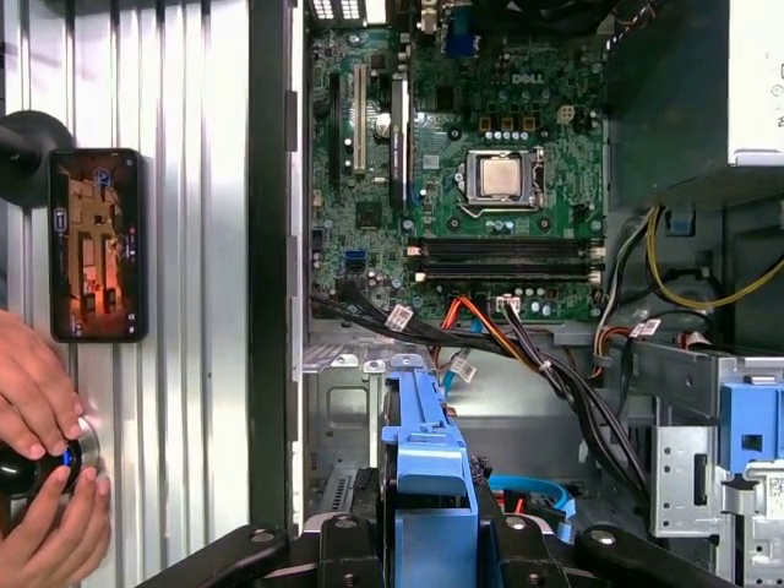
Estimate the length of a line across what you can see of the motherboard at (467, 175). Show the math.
True span ≈ 24.3 cm
Edge pixels: (313, 172), (603, 178)
Apparent span = √((603 - 313)² + (178 - 172)²) = 290 px
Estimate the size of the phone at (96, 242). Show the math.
True span ≈ 16.4 cm
Edge pixels: (95, 150), (99, 342)
Apparent span = √((99 - 95)² + (342 - 150)²) = 192 px
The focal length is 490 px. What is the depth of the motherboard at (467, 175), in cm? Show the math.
Distance = focal length × true span / apparent span = 490 × 24.3 / 290 = 41.1 cm
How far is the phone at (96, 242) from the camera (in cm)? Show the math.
Distance = focal length × true span / apparent span = 490 × 16.4 / 192 = 41.9 cm
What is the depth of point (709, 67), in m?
0.277
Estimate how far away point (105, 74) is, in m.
0.422
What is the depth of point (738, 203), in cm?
37.3
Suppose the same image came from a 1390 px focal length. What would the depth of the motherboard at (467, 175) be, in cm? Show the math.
Distance = focal length × true span / apparent span = 1390 × 24.3 / 290 = 116.5 cm
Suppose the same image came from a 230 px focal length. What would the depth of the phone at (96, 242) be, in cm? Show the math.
Distance = focal length × true span / apparent span = 230 × 16.4 / 192 = 19.6 cm
